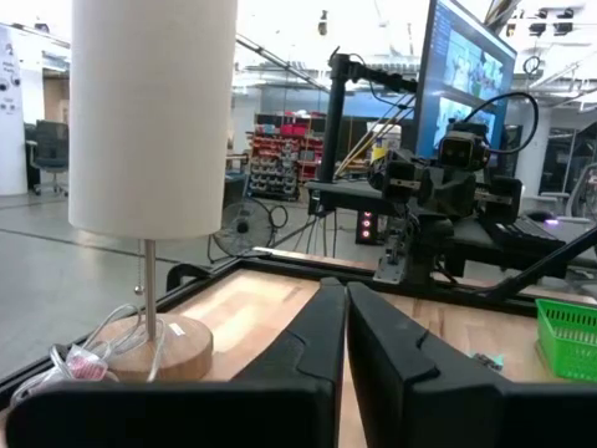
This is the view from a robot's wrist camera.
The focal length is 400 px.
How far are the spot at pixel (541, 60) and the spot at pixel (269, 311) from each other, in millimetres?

5098 mm or so.

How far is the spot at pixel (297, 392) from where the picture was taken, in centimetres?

Around 3.5 cm.

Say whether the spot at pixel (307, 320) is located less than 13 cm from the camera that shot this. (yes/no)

Yes.

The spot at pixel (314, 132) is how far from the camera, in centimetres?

Roughly 498.6 cm from the viewpoint.

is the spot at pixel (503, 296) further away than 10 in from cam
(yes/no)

Yes.

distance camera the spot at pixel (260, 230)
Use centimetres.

Close to 356.7 cm.

